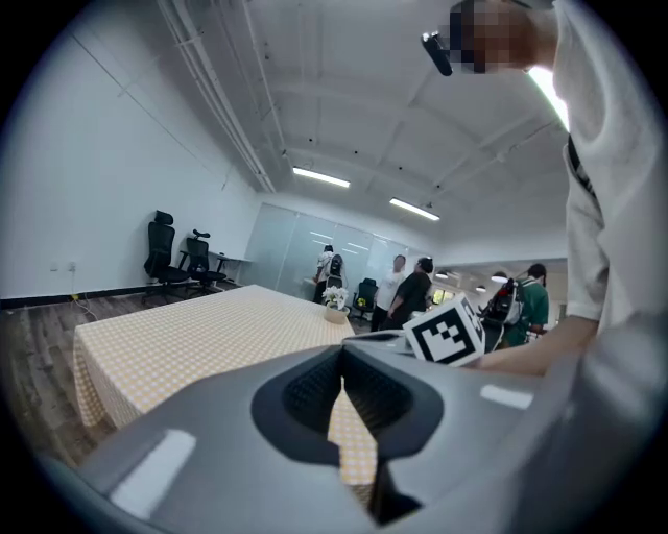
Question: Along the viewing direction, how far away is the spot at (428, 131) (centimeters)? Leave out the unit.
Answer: 204.9

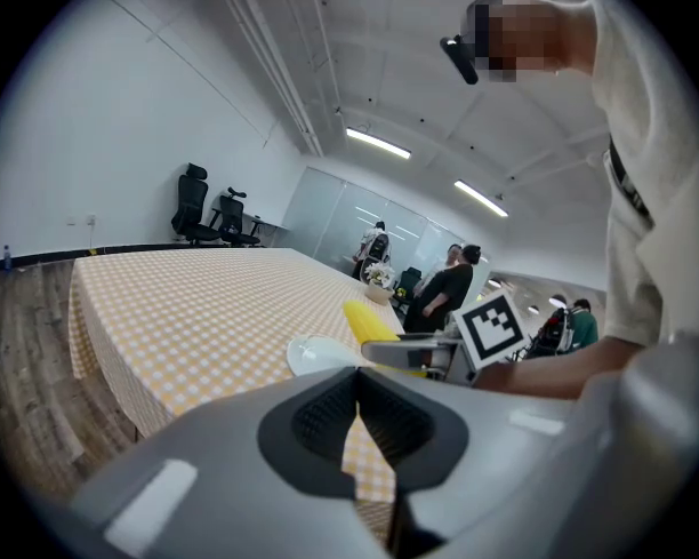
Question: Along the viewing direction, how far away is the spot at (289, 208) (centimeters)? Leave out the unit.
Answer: 391.5

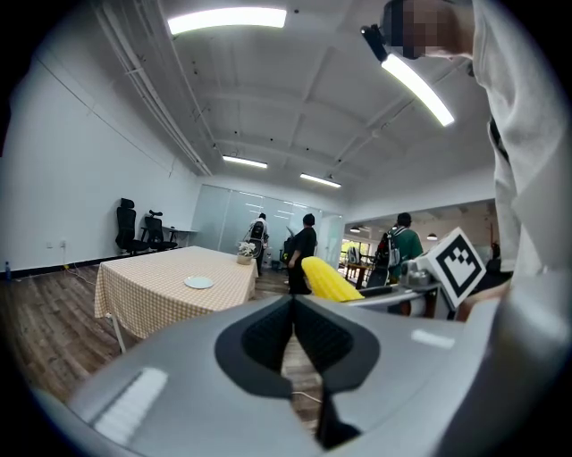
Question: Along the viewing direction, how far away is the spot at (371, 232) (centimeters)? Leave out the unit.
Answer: 530.7

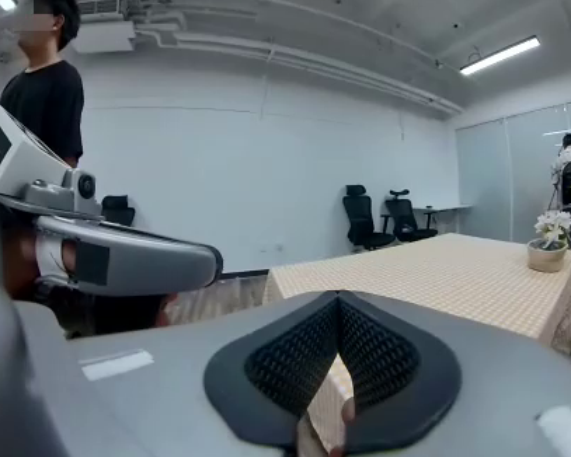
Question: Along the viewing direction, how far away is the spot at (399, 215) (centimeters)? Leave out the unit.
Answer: 290.7

